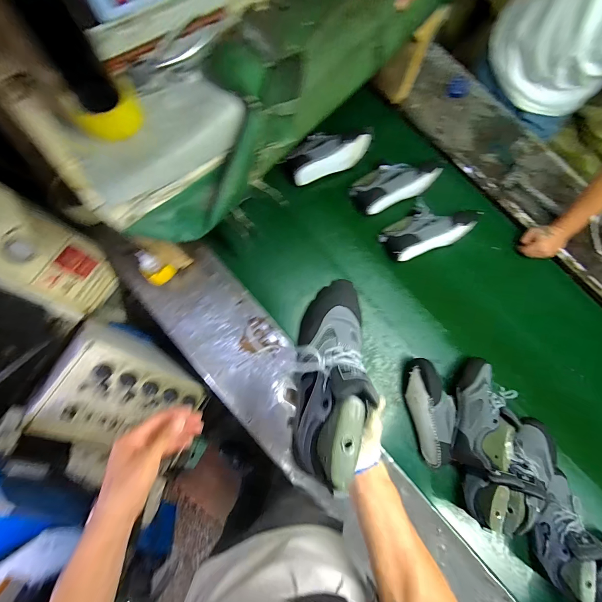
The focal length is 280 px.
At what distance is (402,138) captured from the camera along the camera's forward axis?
93.6 centimetres

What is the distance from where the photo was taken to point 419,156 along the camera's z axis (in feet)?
3.04

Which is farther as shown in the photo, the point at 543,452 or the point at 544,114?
the point at 544,114

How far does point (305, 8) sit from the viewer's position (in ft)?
1.74

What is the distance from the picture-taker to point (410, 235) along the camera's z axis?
0.81 meters

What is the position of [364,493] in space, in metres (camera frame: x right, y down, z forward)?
(0.095, 0.290, 0.424)

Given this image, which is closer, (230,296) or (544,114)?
(230,296)

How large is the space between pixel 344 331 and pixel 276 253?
43.6 centimetres

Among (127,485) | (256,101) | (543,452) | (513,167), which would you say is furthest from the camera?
(513,167)

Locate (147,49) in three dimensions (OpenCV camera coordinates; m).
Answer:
(-0.257, -0.423, 0.473)

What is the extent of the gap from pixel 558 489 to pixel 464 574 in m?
0.31

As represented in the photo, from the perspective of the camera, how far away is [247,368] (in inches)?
29.83

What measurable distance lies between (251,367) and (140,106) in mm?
593

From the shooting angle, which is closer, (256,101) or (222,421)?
(256,101)

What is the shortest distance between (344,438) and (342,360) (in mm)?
99

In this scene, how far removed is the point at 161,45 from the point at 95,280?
2.038 ft

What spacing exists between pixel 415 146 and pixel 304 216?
455 mm

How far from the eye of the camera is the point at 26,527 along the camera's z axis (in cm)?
57.7

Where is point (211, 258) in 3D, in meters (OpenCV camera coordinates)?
(-0.247, -0.117, 0.780)

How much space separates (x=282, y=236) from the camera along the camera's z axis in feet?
2.66

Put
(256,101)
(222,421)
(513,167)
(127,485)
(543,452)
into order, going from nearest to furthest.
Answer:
(127,485)
(256,101)
(543,452)
(513,167)
(222,421)

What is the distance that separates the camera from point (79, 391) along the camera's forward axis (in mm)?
648

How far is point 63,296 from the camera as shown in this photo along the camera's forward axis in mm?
775
